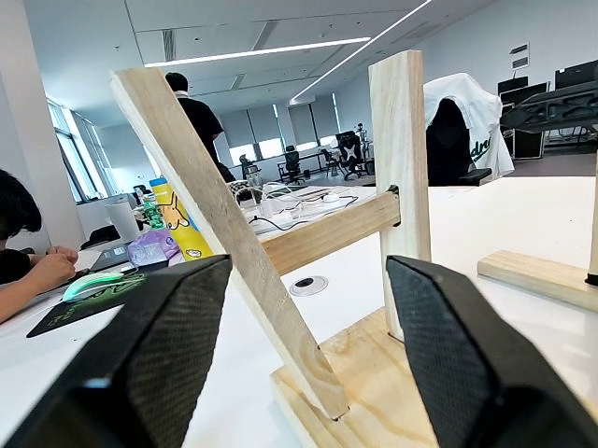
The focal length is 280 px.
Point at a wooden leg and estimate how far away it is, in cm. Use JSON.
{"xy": [397, 77], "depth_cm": 19.0}
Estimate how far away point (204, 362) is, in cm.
7.9
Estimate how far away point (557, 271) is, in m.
0.29
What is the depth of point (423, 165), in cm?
20.2
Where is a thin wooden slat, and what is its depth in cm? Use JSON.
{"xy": [148, 103], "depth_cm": 11.7}
